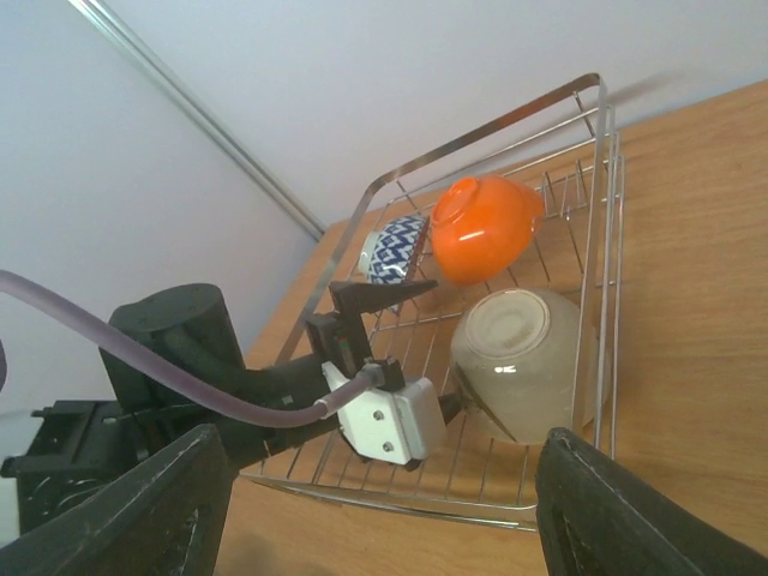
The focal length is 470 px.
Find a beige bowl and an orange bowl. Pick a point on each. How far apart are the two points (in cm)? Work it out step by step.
Beige bowl: pixel (513, 347), depth ≈ 31.2 cm
Orange bowl: pixel (486, 219), depth ≈ 39.7 cm
Difference in the image plane ≈ 9.7 cm
Depth difference = 39.7 - 31.2 = 8.5 cm
Total distance = √(difference in the image plane² + depth difference²) = √(9.7² + 8.5²) = 12.9 cm
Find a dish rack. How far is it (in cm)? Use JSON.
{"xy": [475, 480], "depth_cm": 36.8}
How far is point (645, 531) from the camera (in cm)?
5.8
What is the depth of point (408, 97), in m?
0.635
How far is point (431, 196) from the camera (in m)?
0.751
